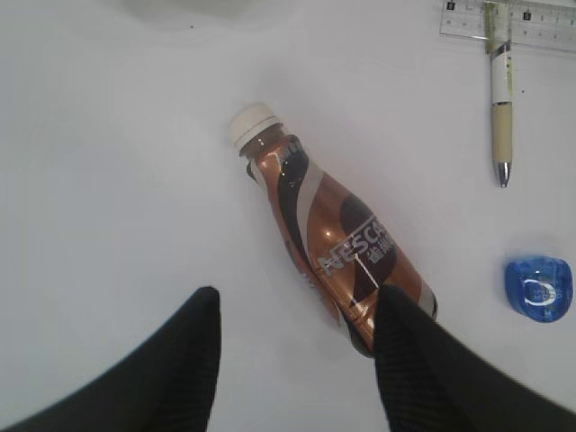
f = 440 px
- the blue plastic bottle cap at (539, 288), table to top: 2.0 cm
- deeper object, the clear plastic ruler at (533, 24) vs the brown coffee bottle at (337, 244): the clear plastic ruler
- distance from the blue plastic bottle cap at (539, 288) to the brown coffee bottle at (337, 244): 13.7 cm
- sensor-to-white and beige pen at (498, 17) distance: 28.9 cm
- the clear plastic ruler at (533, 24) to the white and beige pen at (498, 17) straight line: 2.3 cm
